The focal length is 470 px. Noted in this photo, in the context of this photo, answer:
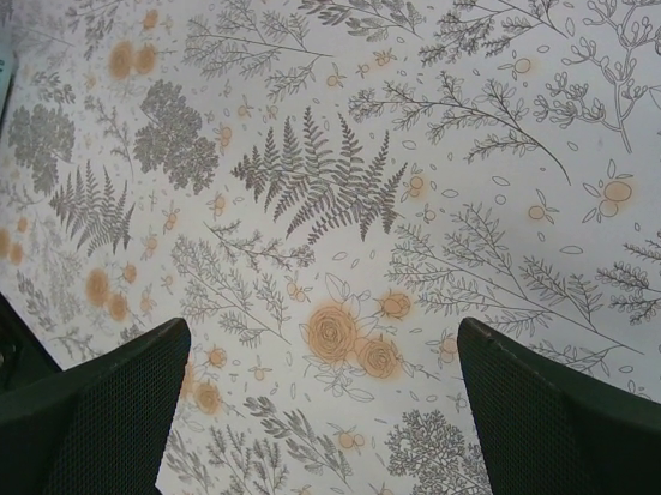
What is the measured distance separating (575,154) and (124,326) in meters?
0.421

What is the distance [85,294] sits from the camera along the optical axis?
50.3 cm

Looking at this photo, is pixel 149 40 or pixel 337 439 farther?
pixel 149 40

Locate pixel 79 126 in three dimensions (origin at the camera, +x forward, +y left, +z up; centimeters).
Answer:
(52.3, 27.8, 13.4)

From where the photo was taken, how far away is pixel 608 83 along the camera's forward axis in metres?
0.264

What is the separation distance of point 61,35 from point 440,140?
48.6 centimetres

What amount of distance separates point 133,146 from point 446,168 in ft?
1.055

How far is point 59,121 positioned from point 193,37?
22.3cm

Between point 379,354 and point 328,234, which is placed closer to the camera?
point 379,354

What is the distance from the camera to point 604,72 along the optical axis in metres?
0.265

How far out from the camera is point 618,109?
261 millimetres

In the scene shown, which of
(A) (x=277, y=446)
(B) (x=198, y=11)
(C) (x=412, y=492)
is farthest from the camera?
(B) (x=198, y=11)

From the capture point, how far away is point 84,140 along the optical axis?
51.8cm

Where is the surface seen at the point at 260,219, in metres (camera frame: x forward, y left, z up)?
(0.384, 0.057, 0.022)

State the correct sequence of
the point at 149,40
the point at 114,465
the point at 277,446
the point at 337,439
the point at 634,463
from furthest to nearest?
the point at 149,40, the point at 277,446, the point at 337,439, the point at 114,465, the point at 634,463

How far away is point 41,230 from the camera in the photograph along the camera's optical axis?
1.820 ft

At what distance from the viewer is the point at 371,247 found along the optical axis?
33.2 centimetres

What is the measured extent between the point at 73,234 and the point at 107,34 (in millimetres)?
218

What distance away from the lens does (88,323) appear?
0.500m

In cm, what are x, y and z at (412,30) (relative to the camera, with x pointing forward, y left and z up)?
(32.6, -5.6, 14.8)

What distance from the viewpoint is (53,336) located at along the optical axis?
0.532 metres

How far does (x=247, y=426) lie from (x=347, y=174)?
21.9 centimetres

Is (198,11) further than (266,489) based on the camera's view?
Yes
